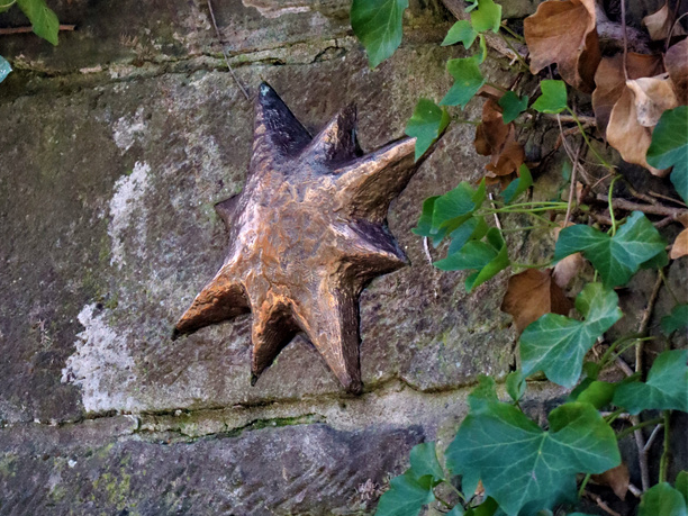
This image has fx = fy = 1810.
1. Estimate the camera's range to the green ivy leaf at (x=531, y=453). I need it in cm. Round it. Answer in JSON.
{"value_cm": 80}
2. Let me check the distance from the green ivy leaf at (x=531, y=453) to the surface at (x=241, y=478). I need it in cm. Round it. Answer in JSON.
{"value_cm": 20}
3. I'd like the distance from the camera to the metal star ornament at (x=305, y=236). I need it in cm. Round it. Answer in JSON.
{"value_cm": 86}
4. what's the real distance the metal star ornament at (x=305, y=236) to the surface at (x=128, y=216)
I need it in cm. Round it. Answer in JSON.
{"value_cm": 16}
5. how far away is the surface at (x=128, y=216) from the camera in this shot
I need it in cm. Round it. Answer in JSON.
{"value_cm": 100}
